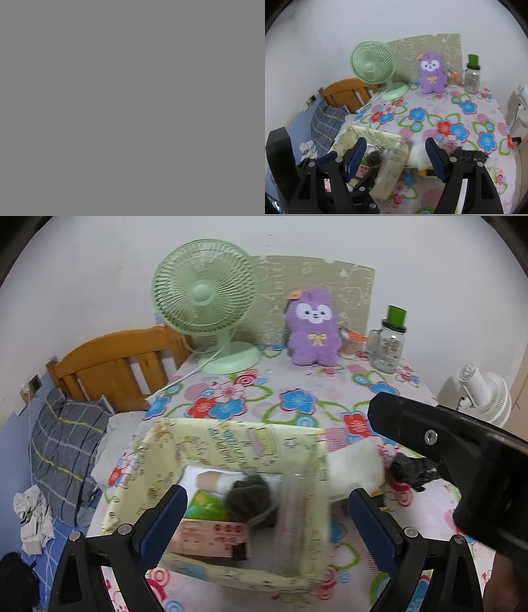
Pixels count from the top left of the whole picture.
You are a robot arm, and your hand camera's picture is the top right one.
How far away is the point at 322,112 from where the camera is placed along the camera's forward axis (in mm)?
974

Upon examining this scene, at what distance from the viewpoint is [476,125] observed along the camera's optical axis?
27.0cm

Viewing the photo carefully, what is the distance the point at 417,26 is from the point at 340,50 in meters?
0.599

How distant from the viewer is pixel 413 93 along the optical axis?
0.526 meters

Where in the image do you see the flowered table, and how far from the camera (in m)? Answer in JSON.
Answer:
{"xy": [470, 118], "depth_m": 0.297}

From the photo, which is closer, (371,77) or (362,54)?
(362,54)

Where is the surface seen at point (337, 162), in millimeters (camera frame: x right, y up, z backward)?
(-51, -43, -70)

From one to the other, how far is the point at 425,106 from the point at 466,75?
0.255 m

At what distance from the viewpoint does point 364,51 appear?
0.351 m

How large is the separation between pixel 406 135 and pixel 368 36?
1.997 feet

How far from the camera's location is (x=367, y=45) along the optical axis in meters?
0.335

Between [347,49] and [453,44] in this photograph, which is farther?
[347,49]

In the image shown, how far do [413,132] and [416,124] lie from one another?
3.8 cm

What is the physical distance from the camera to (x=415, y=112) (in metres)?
0.412

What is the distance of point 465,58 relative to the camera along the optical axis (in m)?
0.393

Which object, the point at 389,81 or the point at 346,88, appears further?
the point at 346,88

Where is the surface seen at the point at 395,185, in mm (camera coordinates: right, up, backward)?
(0, -192, -220)

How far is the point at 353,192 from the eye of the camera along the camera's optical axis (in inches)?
3.37
